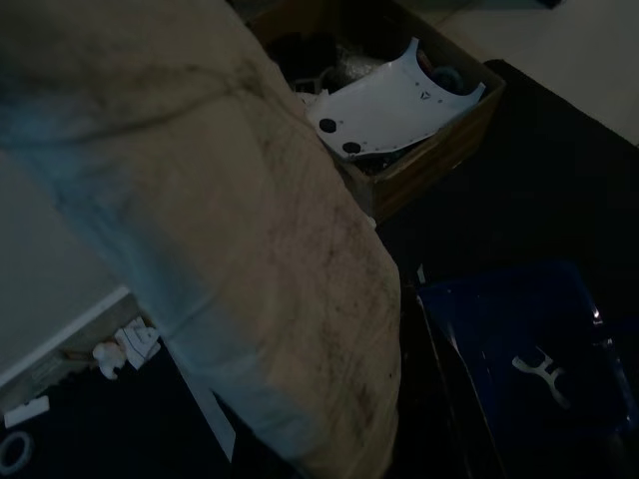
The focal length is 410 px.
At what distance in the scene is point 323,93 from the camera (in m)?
0.633

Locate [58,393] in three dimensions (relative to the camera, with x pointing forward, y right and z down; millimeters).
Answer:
(680, -447, 263)

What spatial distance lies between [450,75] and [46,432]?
895 mm

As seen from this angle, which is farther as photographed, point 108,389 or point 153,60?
point 108,389

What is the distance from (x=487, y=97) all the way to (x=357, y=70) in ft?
0.760

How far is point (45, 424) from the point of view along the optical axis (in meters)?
0.663

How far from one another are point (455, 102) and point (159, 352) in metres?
0.650

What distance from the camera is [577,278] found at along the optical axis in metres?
0.532

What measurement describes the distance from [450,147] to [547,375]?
0.377 meters

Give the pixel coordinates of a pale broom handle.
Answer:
(261, 249)

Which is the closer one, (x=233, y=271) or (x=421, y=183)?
(x=233, y=271)

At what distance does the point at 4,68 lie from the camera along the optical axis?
0.139 ft

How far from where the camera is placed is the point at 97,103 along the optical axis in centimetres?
4.6

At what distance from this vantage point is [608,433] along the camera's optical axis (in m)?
0.486

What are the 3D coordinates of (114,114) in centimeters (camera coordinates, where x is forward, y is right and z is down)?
(4.7, -2.4, -1.5)

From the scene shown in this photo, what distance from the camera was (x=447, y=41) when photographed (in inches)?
25.65

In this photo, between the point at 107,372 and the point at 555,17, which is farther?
the point at 555,17

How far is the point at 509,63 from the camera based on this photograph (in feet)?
2.771
